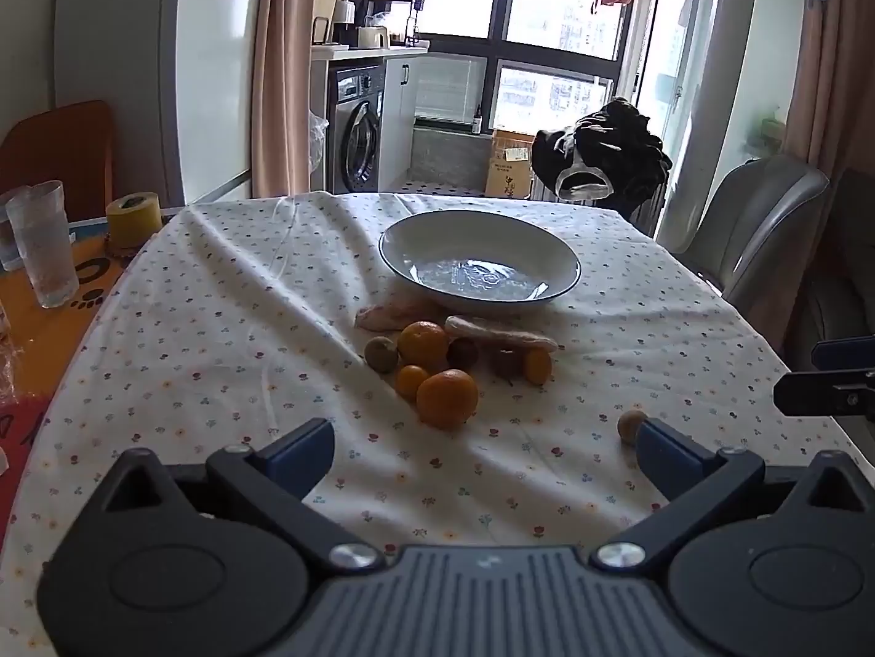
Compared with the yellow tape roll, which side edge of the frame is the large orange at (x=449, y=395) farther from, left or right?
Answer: left
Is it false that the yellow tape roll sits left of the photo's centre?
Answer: no
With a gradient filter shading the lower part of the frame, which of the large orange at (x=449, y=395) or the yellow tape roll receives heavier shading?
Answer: the large orange
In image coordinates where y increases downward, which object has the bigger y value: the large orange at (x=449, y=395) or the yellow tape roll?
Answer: the large orange
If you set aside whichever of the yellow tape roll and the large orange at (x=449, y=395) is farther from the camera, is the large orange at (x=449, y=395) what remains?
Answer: yes
